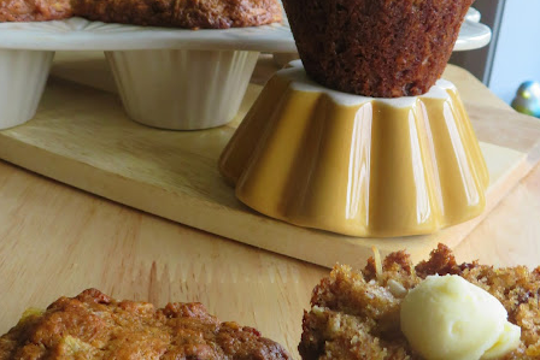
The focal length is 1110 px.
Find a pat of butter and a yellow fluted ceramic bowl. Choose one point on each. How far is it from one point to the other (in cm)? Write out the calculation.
Pat of butter: pixel (456, 323), depth ≈ 27.0 cm
Yellow fluted ceramic bowl: pixel (357, 158), depth ≈ 39.2 cm
Gap across the image ≈ 5.0 cm
Depth gap = 39.2 − 27.0 = 12.2 cm
Distance = √(gap across the image² + depth gap²) = √(5.0² + 12.2²) = 13.2 cm
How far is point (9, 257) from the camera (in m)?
0.394
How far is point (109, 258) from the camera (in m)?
0.397
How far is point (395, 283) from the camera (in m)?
0.300
